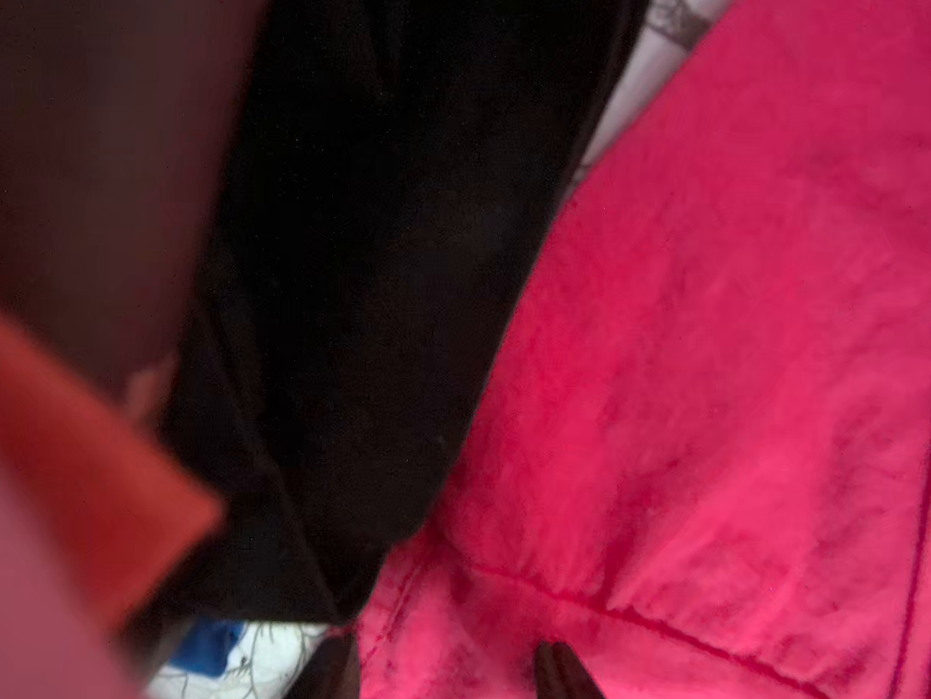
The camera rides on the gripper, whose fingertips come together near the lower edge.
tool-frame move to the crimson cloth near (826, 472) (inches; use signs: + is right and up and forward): 2.8, 1.2, 0.6
